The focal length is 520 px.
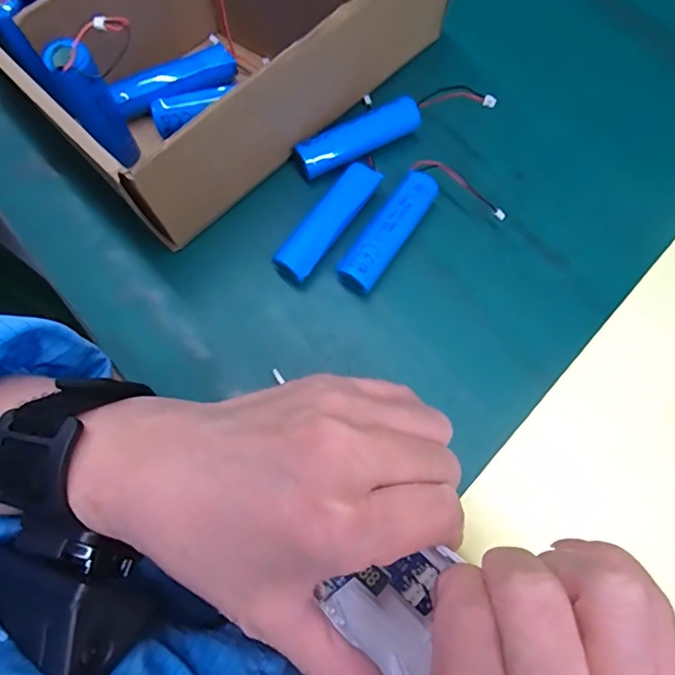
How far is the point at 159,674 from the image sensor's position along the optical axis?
18.4 cm

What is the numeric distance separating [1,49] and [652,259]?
315 millimetres

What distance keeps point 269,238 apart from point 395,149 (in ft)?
0.273

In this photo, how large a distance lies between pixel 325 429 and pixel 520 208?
179mm

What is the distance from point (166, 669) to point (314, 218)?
0.647ft

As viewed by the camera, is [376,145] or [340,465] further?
[376,145]

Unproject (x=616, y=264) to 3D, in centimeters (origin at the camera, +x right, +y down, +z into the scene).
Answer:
(14.2, -3.7, 26.4)

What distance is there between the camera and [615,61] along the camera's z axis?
0.998 ft

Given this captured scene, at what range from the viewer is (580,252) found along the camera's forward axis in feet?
0.873

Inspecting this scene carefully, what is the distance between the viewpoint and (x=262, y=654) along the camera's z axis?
0.237m

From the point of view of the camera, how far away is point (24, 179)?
27.7 centimetres

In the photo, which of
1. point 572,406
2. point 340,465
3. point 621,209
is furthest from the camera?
point 621,209

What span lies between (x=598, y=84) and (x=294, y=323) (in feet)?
0.745

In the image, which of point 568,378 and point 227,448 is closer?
point 227,448

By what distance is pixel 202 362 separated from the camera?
25.1 centimetres

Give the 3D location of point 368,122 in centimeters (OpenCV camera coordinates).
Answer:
(1.6, -11.0, 26.6)

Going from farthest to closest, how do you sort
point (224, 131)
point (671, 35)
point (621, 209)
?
1. point (671, 35)
2. point (621, 209)
3. point (224, 131)

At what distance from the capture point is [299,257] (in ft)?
0.824

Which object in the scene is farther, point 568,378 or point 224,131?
point 568,378

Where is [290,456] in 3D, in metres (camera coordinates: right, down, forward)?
(-0.014, 0.037, 0.159)

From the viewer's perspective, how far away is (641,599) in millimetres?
129

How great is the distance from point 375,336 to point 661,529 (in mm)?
159

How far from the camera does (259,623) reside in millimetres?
166
